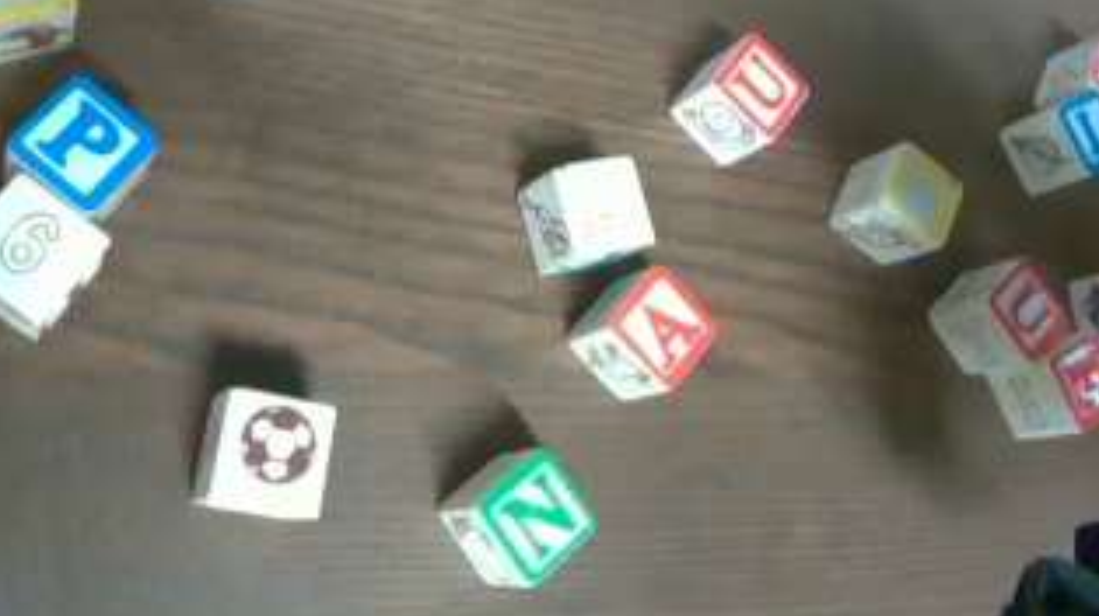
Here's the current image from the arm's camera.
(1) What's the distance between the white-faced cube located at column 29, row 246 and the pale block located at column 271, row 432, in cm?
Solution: 8.0
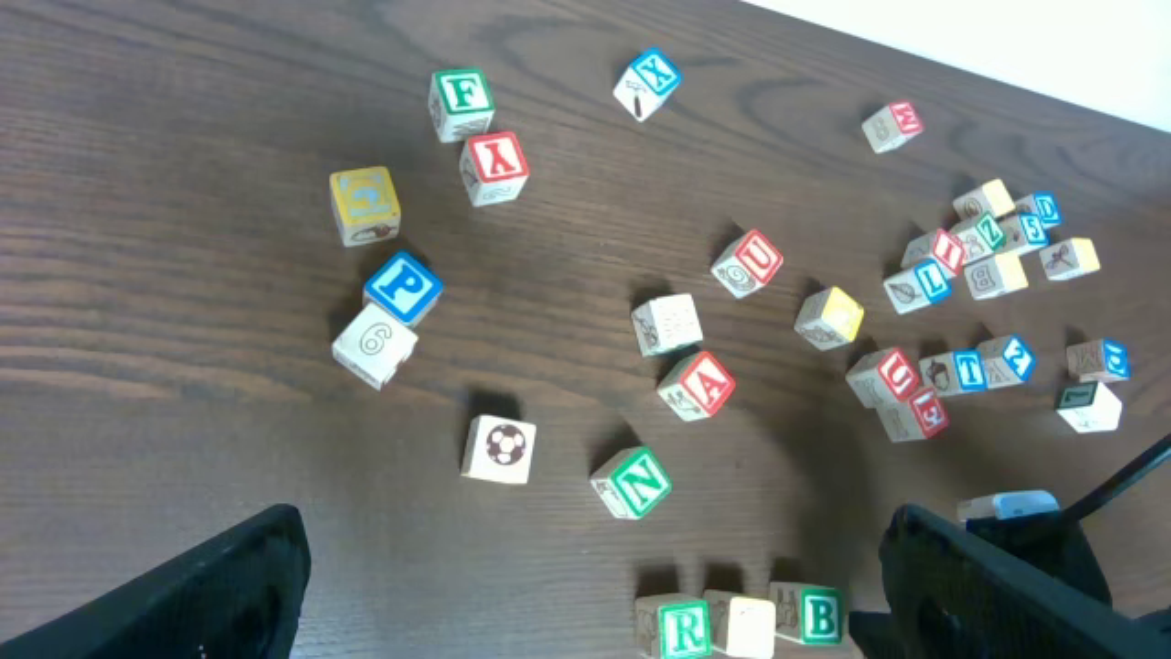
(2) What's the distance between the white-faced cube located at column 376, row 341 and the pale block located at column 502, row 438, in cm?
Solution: 7.9
